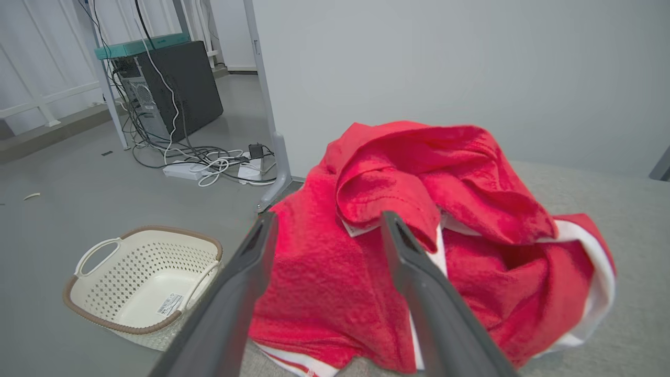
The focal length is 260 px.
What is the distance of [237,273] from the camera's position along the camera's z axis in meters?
0.075

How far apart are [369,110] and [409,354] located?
1.990 feet

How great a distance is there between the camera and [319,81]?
26.90 inches

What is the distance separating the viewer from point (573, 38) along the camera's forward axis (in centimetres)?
44.7

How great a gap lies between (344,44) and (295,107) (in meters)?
0.231

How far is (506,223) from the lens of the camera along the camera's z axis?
0.143 meters

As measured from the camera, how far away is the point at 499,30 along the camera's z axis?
1.582 feet

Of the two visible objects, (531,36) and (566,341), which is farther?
(531,36)

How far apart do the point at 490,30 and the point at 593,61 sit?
0.645ft

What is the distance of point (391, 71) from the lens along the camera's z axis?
0.601 metres

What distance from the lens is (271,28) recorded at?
2.091 ft

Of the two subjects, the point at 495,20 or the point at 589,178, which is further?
the point at 495,20

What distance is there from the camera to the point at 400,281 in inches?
3.15

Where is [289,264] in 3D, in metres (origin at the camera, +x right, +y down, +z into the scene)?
(-0.024, 0.046, 0.146)

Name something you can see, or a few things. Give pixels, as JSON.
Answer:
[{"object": "power strip", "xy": [183, 171]}, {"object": "computer tower", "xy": [194, 87]}, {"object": "garment", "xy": [433, 250]}, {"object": "cream perforated laundry basket", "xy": [141, 277]}]

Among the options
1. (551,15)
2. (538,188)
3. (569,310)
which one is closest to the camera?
(569,310)

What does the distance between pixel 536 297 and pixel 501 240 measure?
32mm

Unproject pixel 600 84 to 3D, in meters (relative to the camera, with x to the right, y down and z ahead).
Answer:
(0.514, -0.191, 0.468)
